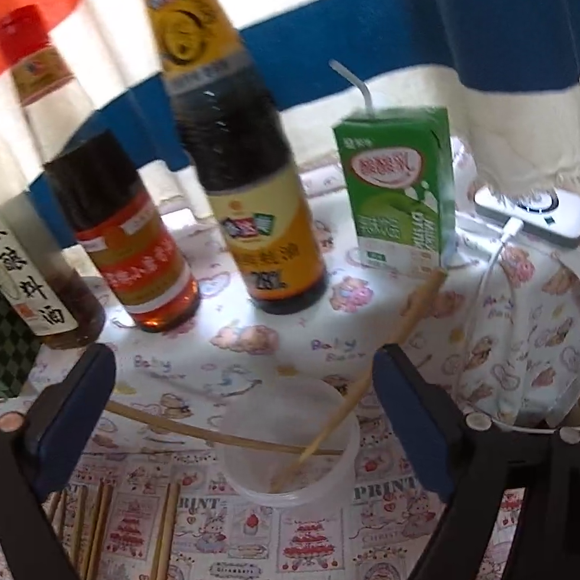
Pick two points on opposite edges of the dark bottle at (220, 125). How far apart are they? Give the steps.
Physical size ≈ 5.4 cm
Endpoints: (181, 139), (275, 107)
Size in the image = √((275 - 181)² + (139 - 107)²) = 99 px
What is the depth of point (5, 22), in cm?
15.5
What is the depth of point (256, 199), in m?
0.194
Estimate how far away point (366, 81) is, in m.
0.205
